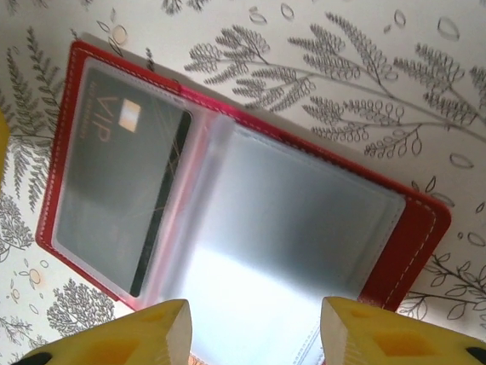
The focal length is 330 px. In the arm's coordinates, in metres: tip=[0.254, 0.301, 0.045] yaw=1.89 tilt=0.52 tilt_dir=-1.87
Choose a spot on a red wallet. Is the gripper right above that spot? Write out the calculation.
Red wallet: at (212, 140)
Going straight down, the gripper lands at: (291, 271)
Gap right in the picture ≈ -0.032 m
Gap up in the picture ≈ 0.047 m
Picture right, in the arm's axes = (cos(yaw), sin(yaw)) = (cos(1.89), sin(1.89)) = (-0.314, 0.949)
Picture up, in the arm's axes = (-sin(yaw), cos(yaw)) = (-0.949, -0.314)
Move = gap right · picture right + gap up · picture up = -0.032 · (-0.314, 0.949) + 0.047 · (-0.949, -0.314) = (-0.035, -0.045) m
New position = tip + move = (0.254, 0.301) + (-0.035, -0.045) = (0.219, 0.256) m
Distance to move = √((-0.035)² + (-0.045)²) = 0.057 m
Lined up (within 0.02 m)? 0.057 ≥ 0.02, so no
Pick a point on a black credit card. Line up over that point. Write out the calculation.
Black credit card: at (127, 141)
Going straight down, the gripper lands at: (291, 271)
Gap right in the picture ≈ -0.067 m
Gap up in the picture ≈ 0.048 m
Picture right, in the arm's axes = (cos(yaw), sin(yaw)) = (cos(1.89), sin(1.89)) = (-0.314, 0.949)
Picture up, in the arm's axes = (-sin(yaw), cos(yaw)) = (-0.949, -0.314)
Move = gap right · picture right + gap up · picture up = -0.067 · (-0.314, 0.949) + 0.048 · (-0.949, -0.314) = (-0.025, -0.079) m
New position = tip + move = (0.254, 0.301) + (-0.025, -0.079) = (0.229, 0.222) m
Distance to move = √((-0.025)² + (-0.079)²) = 0.083 m
Lined up to begin with (within 0.02 m)? 0.083 ≥ 0.02, so no
